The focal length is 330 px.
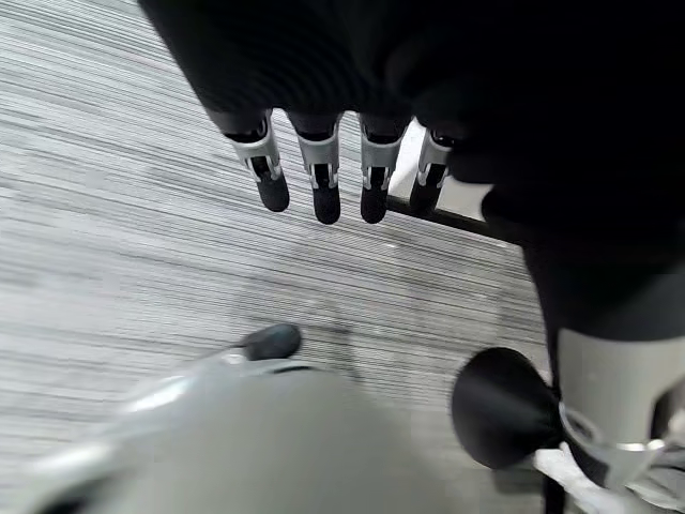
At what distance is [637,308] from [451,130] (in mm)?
71

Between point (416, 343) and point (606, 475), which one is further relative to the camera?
point (416, 343)

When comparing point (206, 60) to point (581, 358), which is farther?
point (581, 358)

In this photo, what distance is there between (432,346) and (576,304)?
0.577 m

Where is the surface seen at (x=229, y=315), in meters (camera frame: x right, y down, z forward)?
(-0.195, 0.063, 0.543)

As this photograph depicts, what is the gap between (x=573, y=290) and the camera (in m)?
0.095

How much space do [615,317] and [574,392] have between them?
0.056 m

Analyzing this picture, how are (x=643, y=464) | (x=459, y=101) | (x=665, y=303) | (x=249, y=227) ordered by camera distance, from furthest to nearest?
(x=249, y=227)
(x=643, y=464)
(x=665, y=303)
(x=459, y=101)

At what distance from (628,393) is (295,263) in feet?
1.668

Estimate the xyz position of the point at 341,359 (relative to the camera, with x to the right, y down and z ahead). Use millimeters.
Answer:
(-14, 147, 591)

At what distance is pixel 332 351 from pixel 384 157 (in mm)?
462

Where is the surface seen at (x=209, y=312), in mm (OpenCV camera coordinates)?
(-224, 57, 535)

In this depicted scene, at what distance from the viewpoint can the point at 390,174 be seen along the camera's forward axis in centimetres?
18.6

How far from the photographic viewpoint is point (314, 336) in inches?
22.80

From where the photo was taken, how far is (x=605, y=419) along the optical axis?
142mm

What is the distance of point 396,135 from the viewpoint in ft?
0.503

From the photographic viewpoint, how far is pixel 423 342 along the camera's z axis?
64.6 cm

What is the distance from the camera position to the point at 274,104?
0.083 metres

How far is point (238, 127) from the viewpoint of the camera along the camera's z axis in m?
0.105

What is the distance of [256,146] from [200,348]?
47.0 cm

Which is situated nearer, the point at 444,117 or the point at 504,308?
the point at 444,117

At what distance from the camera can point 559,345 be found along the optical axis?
11.6cm

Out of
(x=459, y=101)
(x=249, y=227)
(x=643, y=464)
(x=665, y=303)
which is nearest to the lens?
(x=459, y=101)
